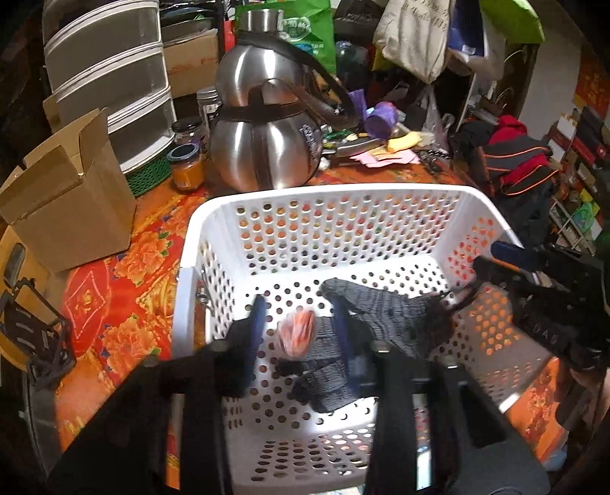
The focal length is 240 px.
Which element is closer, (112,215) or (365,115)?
(112,215)

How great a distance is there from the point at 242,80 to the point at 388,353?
27.9 centimetres

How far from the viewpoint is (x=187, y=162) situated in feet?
1.09

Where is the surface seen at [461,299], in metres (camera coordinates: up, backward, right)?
(-0.074, -0.233, 0.202)

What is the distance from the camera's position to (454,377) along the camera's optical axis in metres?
0.06

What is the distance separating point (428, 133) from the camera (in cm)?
51.9

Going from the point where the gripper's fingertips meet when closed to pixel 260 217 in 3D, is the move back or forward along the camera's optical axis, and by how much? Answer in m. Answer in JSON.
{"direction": "forward", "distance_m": 0.073}

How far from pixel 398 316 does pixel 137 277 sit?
1.096ft

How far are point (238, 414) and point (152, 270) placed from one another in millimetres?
223

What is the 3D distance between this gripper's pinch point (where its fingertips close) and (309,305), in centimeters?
12.2

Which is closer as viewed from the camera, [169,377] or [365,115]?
[169,377]

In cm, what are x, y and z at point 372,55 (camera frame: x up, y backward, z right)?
(80.0, -74.4, 31.8)

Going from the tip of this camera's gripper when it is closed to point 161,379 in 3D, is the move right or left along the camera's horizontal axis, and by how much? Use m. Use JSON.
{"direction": "left", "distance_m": 0.045}

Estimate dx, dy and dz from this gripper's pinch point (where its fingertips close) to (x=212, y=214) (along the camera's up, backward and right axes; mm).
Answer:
(55, -49, -69)

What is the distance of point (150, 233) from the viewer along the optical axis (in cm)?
31.8

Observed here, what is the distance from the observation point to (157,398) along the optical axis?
49mm

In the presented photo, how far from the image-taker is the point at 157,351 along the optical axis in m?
0.21

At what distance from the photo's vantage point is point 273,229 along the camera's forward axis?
0.712 ft

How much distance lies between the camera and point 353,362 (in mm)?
76

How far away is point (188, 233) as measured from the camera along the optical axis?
16.0 cm

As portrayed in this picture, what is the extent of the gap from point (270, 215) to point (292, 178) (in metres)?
0.11

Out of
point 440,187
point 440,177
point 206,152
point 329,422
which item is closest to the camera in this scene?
point 329,422

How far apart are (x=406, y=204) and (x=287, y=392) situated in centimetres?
21.9

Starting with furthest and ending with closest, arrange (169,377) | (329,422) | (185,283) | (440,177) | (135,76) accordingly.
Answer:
(440,177), (135,76), (329,422), (185,283), (169,377)

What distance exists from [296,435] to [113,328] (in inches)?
10.08

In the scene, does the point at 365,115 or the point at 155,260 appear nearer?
the point at 155,260

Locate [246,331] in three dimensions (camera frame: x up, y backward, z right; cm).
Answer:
(-3.7, -8.9, -2.1)
